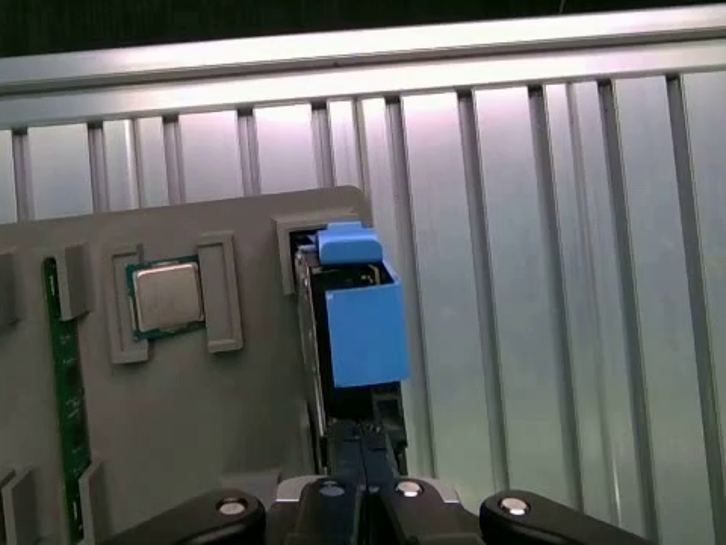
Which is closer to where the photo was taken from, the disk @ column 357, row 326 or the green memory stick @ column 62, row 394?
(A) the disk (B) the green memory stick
(A)
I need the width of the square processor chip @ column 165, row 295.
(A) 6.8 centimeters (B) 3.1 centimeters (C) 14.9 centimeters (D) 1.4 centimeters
(B)
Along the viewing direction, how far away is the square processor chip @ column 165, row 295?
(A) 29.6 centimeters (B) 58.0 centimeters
(A)
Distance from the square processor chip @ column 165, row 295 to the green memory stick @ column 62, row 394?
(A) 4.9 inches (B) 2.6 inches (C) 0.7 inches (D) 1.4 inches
(B)
